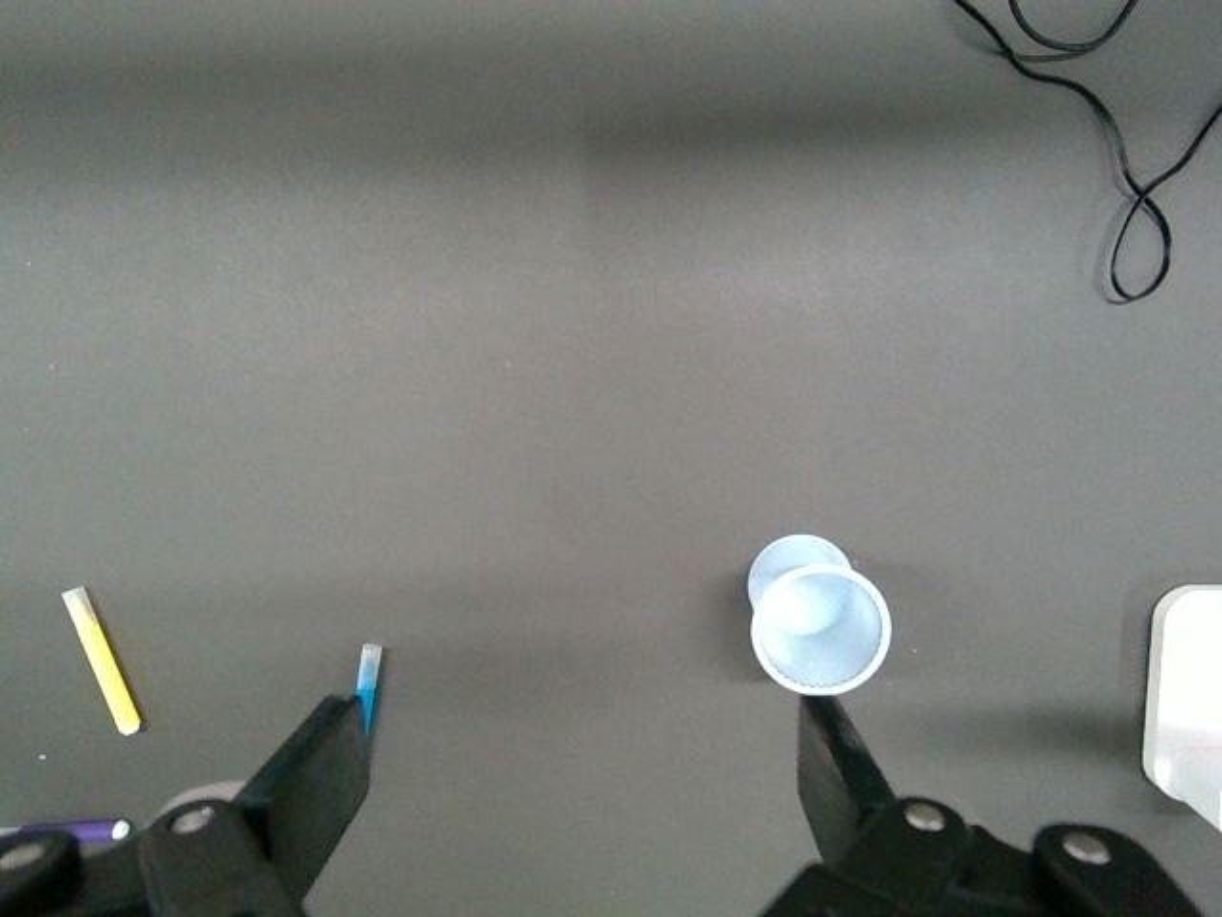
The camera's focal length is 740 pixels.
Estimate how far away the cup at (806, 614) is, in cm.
54.6
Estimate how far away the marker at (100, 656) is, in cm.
62.9
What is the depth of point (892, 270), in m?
0.546
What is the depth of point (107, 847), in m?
0.640
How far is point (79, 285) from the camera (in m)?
0.587
